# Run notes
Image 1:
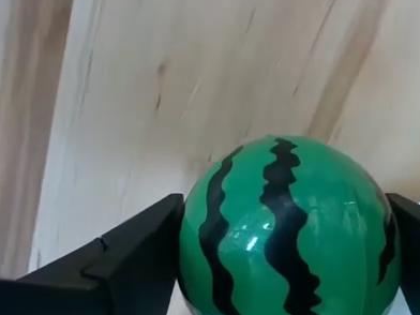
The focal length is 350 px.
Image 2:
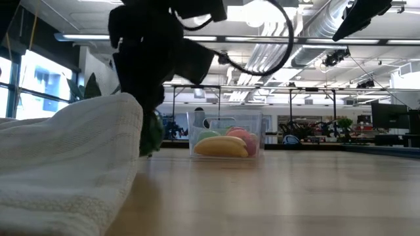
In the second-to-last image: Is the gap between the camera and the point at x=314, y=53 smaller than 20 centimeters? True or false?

true

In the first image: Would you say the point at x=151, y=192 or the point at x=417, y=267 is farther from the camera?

point at x=151, y=192

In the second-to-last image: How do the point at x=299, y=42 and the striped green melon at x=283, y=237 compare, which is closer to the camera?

striped green melon at x=283, y=237

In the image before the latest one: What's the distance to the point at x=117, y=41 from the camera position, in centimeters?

11.2

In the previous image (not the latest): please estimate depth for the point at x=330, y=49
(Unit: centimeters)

11.4

